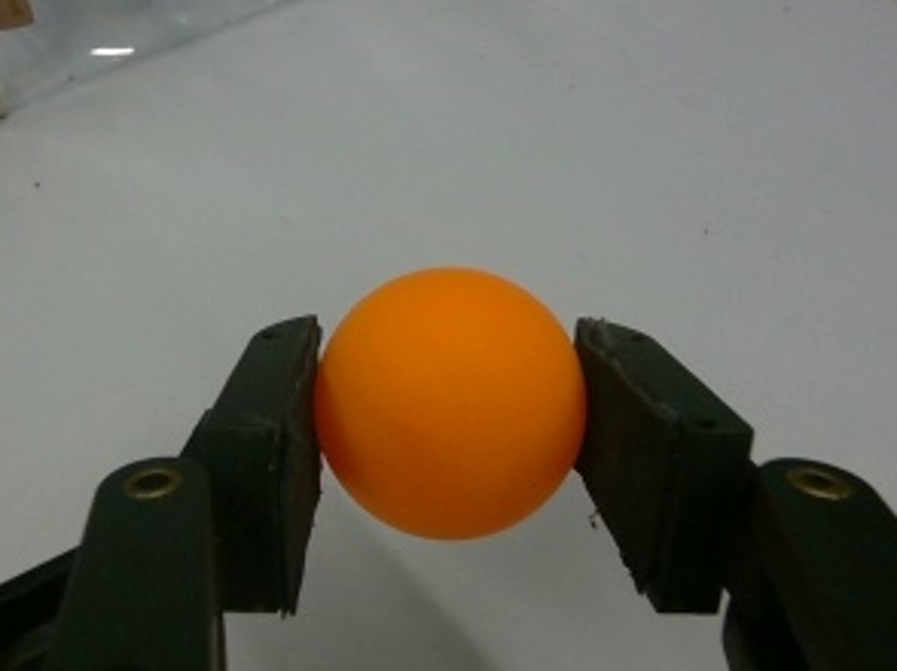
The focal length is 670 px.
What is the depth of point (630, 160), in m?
0.229
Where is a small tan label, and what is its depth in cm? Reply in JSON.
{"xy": [10, 4], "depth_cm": 20.3}
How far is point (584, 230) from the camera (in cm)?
20.9
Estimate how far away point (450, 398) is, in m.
0.070
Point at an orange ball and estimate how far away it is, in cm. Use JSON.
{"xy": [450, 398], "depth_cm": 7.0}
